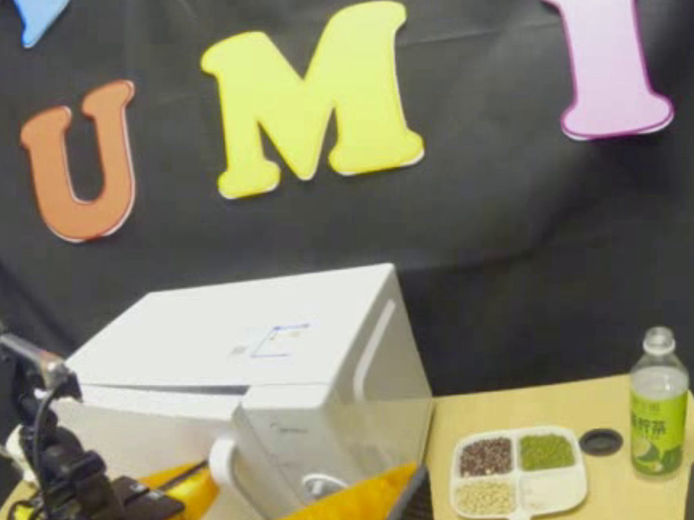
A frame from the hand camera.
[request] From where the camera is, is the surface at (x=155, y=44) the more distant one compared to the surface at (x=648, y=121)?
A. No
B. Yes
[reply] B. Yes
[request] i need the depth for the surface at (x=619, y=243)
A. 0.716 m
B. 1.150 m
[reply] A. 0.716 m
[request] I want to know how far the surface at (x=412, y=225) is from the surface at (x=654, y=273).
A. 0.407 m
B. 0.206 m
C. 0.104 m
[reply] A. 0.407 m
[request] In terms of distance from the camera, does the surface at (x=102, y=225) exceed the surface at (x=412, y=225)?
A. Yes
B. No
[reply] A. Yes
